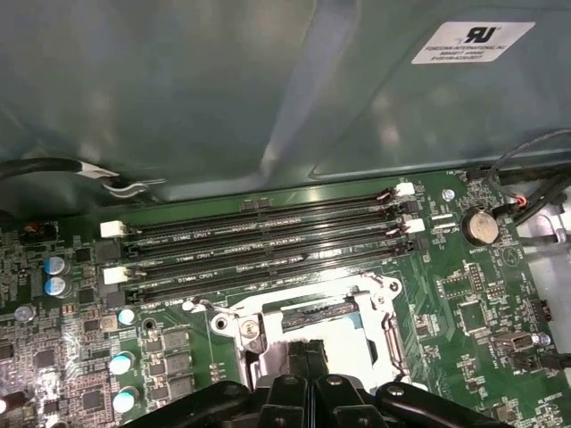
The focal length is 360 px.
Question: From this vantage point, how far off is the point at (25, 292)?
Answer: 15.6 cm.

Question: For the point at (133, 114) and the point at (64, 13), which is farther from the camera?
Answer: The point at (133, 114).

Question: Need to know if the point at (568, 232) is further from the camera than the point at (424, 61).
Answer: Yes.

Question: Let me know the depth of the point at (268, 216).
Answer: 18.8 cm.

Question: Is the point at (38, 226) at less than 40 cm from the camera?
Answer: Yes.

